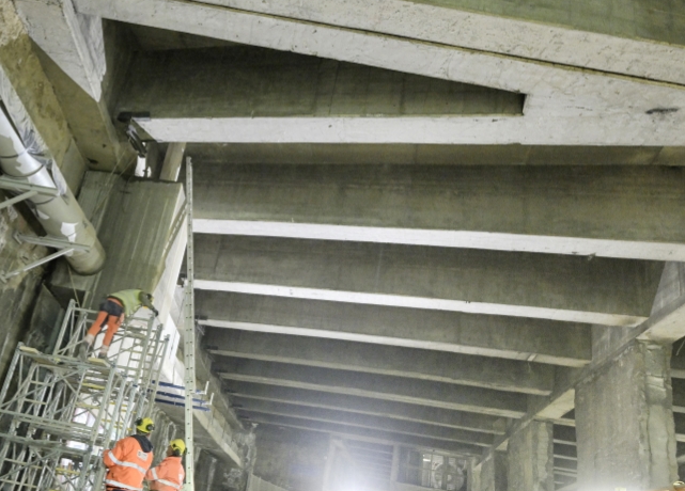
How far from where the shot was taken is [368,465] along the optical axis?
39.3 metres

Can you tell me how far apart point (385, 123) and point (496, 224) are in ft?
8.33

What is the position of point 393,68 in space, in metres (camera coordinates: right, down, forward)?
(0.42, -1.72, 6.10)

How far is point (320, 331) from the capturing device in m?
12.4

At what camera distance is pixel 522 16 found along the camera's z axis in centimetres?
549

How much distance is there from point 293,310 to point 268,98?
20.8 ft

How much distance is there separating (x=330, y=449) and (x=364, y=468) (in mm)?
5709

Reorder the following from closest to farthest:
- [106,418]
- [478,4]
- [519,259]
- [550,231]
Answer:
[478,4] < [106,418] < [550,231] < [519,259]

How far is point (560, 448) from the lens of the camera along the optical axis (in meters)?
21.5

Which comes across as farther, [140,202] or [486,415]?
[486,415]

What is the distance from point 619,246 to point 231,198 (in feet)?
18.5

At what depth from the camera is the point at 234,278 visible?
1089 centimetres

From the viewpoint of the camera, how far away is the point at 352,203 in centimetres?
914

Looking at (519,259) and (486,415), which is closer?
(519,259)

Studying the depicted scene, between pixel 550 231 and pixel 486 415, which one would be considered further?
pixel 486 415

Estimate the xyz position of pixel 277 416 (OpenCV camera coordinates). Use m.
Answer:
(-3.01, 7.75, 24.63)

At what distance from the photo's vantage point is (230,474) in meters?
24.6

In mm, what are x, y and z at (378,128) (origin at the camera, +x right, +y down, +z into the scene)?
(343, -1367, 7269)

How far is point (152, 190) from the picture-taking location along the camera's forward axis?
9.01 m

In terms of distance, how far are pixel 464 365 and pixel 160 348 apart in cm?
797

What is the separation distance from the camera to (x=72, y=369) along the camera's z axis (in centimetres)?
741

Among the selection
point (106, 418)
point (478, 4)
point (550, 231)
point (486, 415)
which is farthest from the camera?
point (486, 415)

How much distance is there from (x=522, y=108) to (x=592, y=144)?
1.53m
